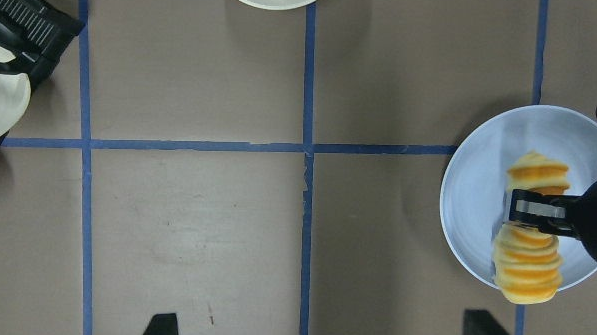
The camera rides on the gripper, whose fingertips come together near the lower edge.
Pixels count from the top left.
What's the horizontal offset of the bread at [529, 254] from the tool tip in this view? Answer in centimetres.
Answer:
Roughly 22.8 cm to the right for the bread at [529, 254].
How far must you still advance to be level with the bread at [529, 254]? Answer in centimetres.
Answer:
Around 28.9 cm forward.
